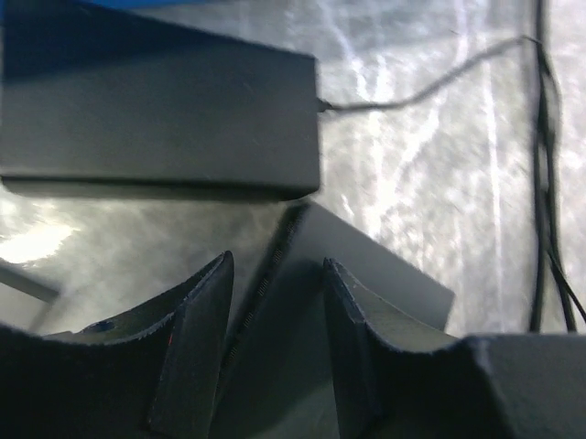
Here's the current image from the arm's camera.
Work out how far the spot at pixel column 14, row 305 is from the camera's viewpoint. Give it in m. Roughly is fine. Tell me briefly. Close to 0.12 m.
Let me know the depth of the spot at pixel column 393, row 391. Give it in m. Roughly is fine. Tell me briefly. Depth: 0.05 m.
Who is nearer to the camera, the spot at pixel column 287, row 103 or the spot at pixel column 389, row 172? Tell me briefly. The spot at pixel column 287, row 103 is nearer.
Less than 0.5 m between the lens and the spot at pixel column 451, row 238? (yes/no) yes
